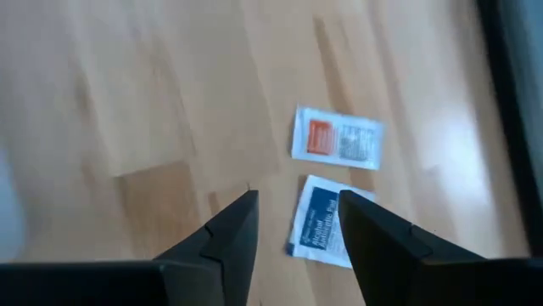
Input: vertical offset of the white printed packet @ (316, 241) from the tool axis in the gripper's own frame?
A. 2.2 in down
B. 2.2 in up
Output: A.
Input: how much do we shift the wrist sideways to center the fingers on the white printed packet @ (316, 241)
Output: 0.6 in right
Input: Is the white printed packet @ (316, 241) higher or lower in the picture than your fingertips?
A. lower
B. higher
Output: A.
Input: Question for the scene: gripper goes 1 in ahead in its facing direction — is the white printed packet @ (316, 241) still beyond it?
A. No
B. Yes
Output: B.
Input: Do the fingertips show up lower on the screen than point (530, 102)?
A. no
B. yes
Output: B.
